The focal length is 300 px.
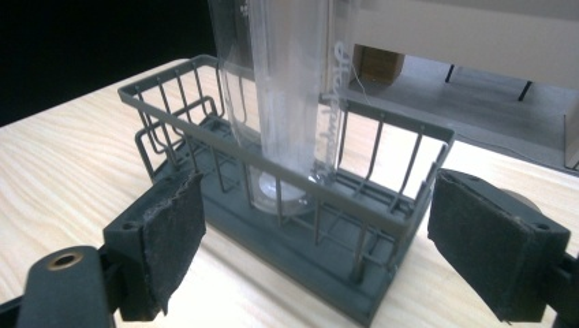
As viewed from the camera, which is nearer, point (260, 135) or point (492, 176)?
point (260, 135)

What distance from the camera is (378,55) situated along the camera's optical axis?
1868 mm

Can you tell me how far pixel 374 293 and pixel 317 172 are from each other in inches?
3.48

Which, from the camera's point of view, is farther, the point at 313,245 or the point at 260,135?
the point at 313,245

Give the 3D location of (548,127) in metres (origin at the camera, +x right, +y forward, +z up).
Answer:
(1.353, 1.537, 0.188)

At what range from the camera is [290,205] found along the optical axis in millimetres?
199

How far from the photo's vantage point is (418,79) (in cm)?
197.7

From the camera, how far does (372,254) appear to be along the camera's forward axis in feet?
0.670

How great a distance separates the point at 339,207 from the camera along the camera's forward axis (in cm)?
14.5

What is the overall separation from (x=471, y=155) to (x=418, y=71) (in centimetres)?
197.1

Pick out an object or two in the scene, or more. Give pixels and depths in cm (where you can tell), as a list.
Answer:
- cup [287, 88]: 15.0 cm
- basket [372, 226]

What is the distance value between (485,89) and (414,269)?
208.6 centimetres

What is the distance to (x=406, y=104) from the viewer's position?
5.685 feet

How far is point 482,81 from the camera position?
77.24 inches

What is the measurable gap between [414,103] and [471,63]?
0.408 m

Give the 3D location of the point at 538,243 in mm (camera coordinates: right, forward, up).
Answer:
(53, 62, -17)

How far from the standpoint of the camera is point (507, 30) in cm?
122.6
